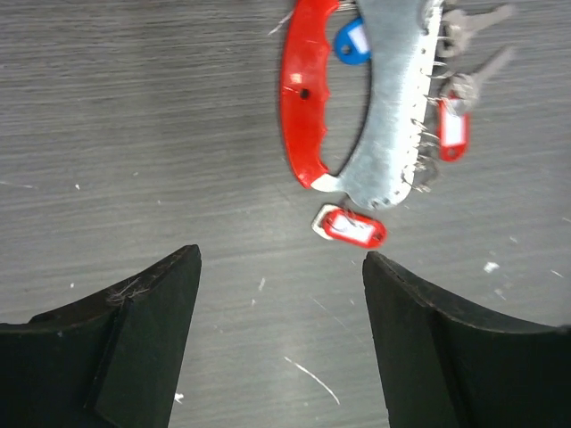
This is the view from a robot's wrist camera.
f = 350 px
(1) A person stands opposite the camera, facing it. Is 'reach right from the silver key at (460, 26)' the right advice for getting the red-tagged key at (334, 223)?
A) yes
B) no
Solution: A
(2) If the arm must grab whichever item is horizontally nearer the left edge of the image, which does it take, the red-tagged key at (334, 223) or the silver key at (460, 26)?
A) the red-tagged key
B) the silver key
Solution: A
